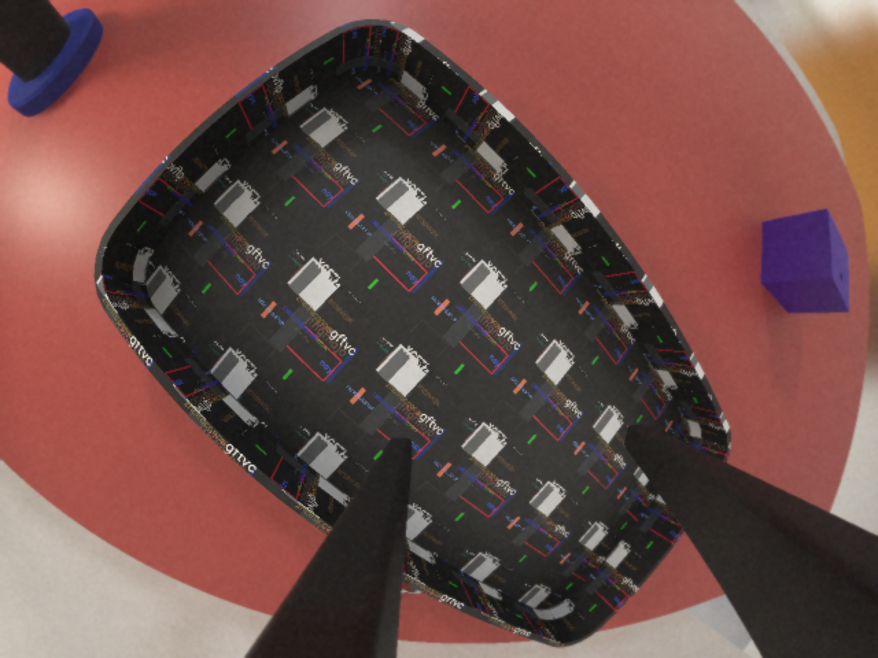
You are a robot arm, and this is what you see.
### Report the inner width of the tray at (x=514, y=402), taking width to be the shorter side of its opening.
6.4 in

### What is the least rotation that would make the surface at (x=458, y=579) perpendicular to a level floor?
0°

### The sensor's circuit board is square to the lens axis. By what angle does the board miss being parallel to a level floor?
13°

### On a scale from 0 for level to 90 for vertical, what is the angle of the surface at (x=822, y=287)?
90°

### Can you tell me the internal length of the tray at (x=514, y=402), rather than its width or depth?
12.4 in

